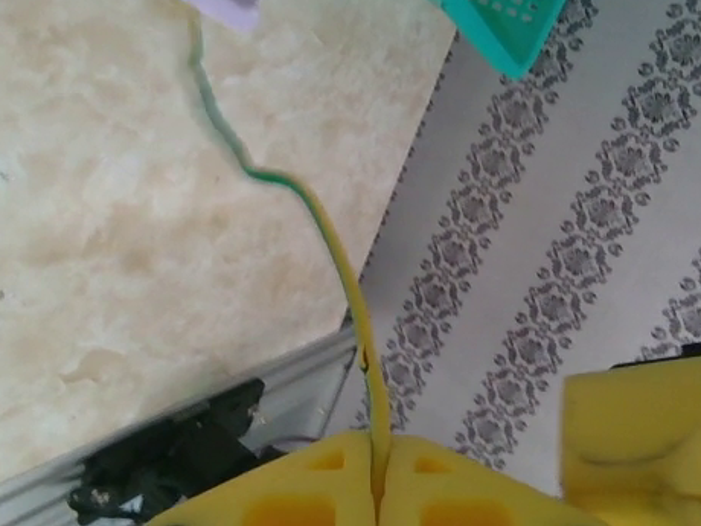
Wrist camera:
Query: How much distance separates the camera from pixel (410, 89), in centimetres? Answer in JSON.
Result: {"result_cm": 58.3}
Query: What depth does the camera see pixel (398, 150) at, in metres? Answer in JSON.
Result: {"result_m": 0.626}
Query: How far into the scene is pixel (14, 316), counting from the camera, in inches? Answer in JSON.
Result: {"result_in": 13.2}
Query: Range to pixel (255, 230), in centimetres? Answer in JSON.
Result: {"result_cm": 48.5}
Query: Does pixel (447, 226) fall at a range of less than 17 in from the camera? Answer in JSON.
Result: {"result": false}
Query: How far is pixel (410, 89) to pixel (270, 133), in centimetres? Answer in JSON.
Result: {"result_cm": 20.0}
